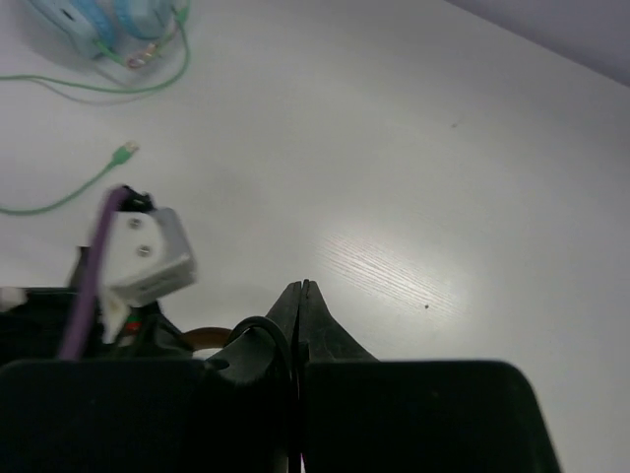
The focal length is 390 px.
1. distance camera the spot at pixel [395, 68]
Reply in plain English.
The distance between the camera and the spot at pixel [395, 68] comes out to 52.9cm.
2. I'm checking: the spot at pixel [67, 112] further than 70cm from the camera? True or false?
False
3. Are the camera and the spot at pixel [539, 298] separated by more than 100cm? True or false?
False
